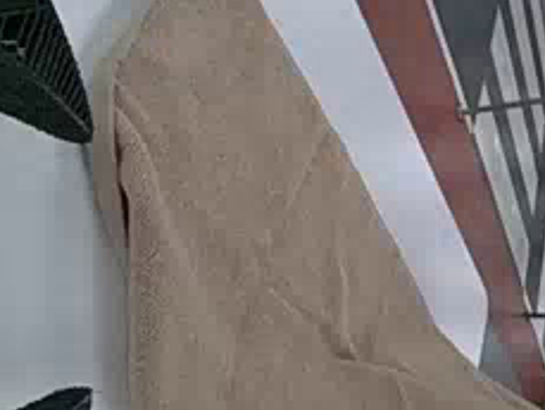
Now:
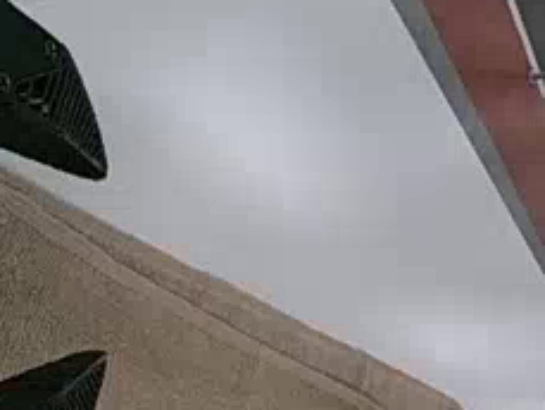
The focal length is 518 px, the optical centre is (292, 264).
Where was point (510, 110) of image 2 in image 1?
[441, 141]
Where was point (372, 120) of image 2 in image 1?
[326, 80]
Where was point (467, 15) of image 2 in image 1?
[403, 49]
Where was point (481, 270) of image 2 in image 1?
[419, 245]
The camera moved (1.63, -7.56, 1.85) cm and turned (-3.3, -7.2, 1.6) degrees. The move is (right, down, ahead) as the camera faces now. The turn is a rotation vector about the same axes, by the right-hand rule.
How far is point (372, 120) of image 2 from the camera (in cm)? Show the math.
Match in image 1: (326, 80)
Lens distortion: small
Without the rotation = (326, 80) rotated by (3.3, 7.2, -1.6) degrees = (388, 41)
Shift in y = 41 − 120 = -79 px
Pixels from centre = 41 − 264 = -223 px
Depth = (focal length × move down − pixels from centre × move ahead) / shift = (518 × (-7.56) − (-223) × 1.85) / (-79) = (-3916.08 − (-412.55)) / (-79) = -3503.53 / (-79) = 44.3 cm
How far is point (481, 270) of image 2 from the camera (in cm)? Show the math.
Match in image 1: (419, 245)
Lens distortion: small
Without the rotation = (419, 245) rotated by (3.3, 7.2, -1.6) degrees = (490, 209)
Shift in y = 209 − 270 = -61 px
Pixels from centre = 209 − 264 = -55 px
Depth = (focal length × move down − pixels from centre × move ahead) / shift = (518 × (-7.56) − (-55) × 1.85) / (-61) = (-3916.08 − (-101.75)) / (-61) = -3814.33 / (-61) = 62.5 cm
